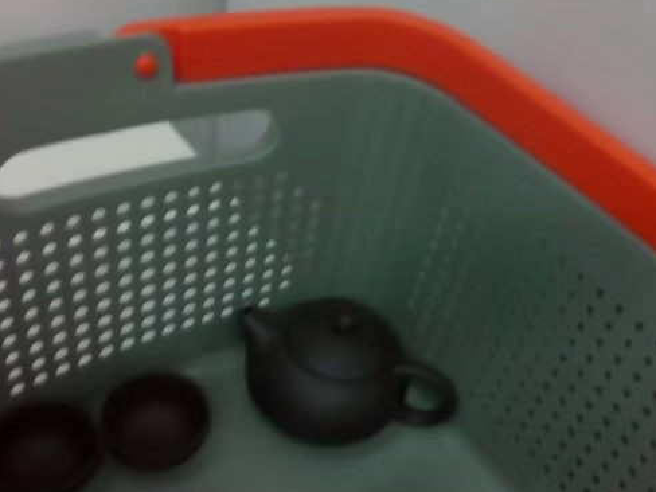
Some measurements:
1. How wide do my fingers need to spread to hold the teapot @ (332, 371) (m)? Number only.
0.084
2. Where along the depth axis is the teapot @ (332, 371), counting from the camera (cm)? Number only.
37.8
